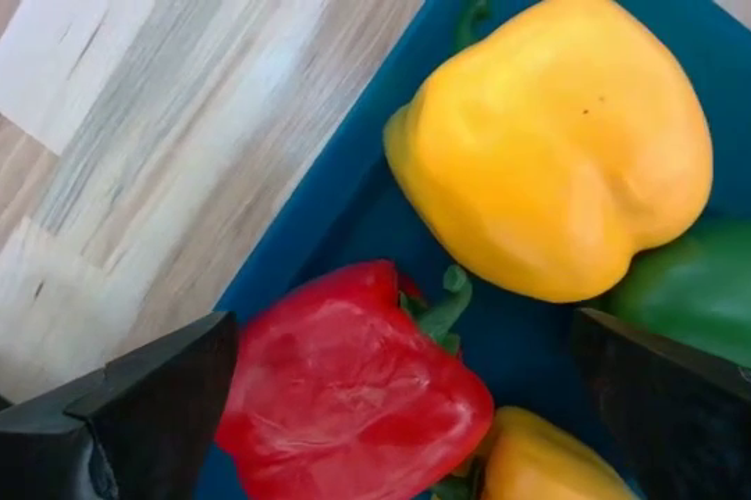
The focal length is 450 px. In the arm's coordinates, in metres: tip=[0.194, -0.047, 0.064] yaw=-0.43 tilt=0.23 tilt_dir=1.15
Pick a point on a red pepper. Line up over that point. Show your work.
Red pepper: pixel (346, 389)
Where the gripper would land: (401, 319)
Offset right in the picture ≈ -0.015 m
Offset up in the picture ≈ -0.019 m
Picture right, in the arm's axes = (cos(yaw), sin(yaw)) = (cos(-0.43), sin(-0.43)) = (0.909, -0.417)
Picture up, in the arm's axes = (-sin(yaw), cos(yaw)) = (0.417, 0.909)
Move = offset right · picture right + offset up · picture up = -0.015 · (0.909, -0.417) + (-0.019) · (0.417, 0.909) = (-0.022, -0.011) m
Goal = tip + move = (0.194, -0.047) + (-0.022, -0.011) = (0.172, -0.058) m
Distance to move = √((-0.022)² + (-0.011)²) = 0.025 m
Lined up before moving (within 0.02 m)? 0.025 ≥ 0.02, so no
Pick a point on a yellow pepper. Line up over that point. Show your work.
Yellow pepper: pixel (561, 146)
Where the gripper would land: (401, 319)
Offset right in the picture ≈ 0.038 m
Offset up in the picture ≈ 0.045 m
Picture right, in the arm's axes = (cos(yaw), sin(yaw)) = (cos(-0.43), sin(-0.43)) = (0.909, -0.417)
Picture up, in the arm's axes = (-sin(yaw), cos(yaw)) = (0.417, 0.909)
Move = offset right · picture right + offset up · picture up = 0.038 · (0.909, -0.417) + 0.045 · (0.417, 0.909) = (0.053, 0.025) m
Goal = tip + move = (0.194, -0.047) + (0.053, 0.025) = (0.247, -0.022) m
Distance to move = √(0.053² + 0.025²) = 0.059 m
Lined up before moving (within 0.02 m)? 0.059 ≥ 0.02, so no
